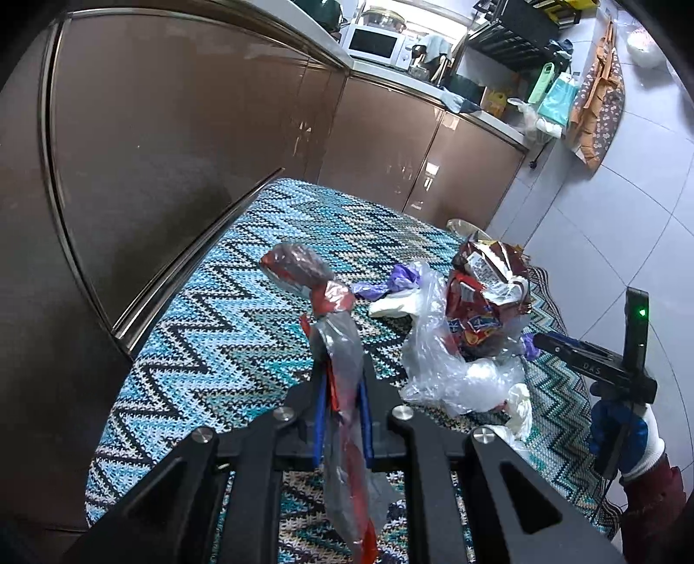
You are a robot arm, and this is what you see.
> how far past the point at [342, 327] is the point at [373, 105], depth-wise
82.4cm.
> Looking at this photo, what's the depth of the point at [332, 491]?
8.9cm.
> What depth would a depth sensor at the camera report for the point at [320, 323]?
11.0cm.
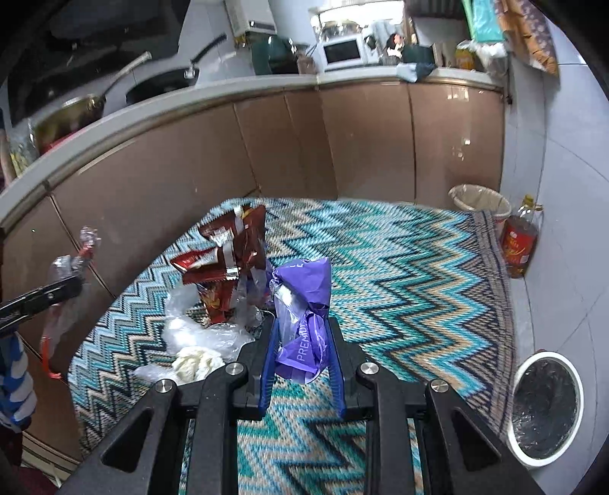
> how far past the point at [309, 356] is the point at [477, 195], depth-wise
67.3cm.
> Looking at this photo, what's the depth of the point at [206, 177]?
56.9cm.
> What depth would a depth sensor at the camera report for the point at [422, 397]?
6.2cm.
